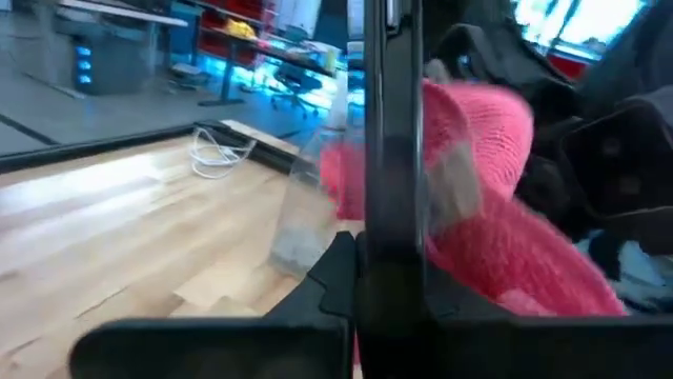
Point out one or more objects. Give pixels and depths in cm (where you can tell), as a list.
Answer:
- phone (383, 126): 6.7 cm
- cloth (477, 200)

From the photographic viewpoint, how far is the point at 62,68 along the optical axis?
10.629 ft

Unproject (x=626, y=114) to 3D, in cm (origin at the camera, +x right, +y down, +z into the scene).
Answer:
(11.7, -3.2, 13.7)

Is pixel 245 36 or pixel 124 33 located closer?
pixel 124 33

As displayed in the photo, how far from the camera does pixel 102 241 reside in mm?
392

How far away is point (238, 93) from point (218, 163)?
3951mm

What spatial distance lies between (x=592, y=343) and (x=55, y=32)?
4.35 meters

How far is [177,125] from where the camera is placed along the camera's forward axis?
73.6 cm

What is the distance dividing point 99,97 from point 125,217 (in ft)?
11.74

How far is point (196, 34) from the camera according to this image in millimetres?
4151

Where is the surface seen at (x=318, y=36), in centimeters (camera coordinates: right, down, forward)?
(-24.1, -181.2, 393.2)

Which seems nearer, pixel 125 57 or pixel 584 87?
pixel 584 87

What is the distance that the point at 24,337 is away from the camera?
274 mm

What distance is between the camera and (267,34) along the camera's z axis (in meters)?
4.06

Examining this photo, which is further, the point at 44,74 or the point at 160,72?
the point at 160,72

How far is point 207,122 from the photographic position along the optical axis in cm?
79.8

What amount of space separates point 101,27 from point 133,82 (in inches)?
21.67

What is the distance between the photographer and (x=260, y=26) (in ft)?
13.29
